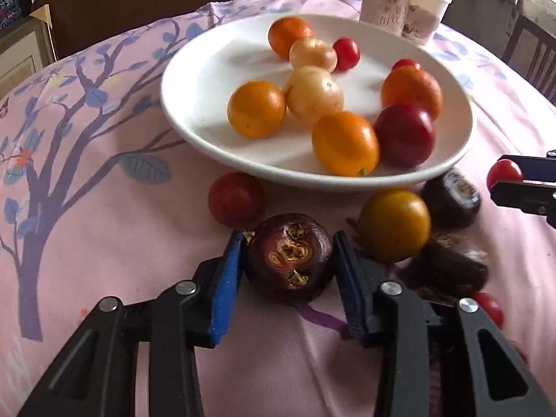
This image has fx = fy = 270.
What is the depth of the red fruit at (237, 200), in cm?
13.5
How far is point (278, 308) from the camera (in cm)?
11.4
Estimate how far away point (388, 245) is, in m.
0.11
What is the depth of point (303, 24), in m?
0.23
